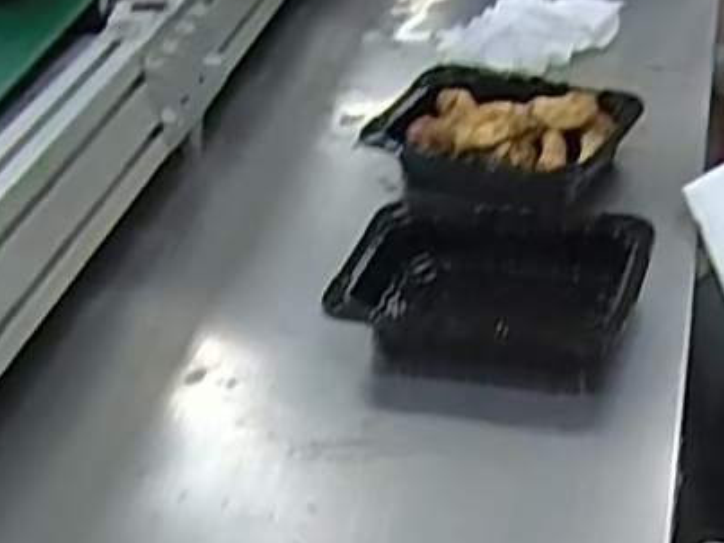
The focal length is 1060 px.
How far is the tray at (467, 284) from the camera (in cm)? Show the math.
Edge pixels: (331, 280), (634, 307)
Actual span ≈ 19.4 cm
Span in the image = √((634 − 331)² + (307 − 280)²) = 304 px
Depth = focal length × actual span / span in the image = 1060 × 19.4 / 304 = 67.6 cm
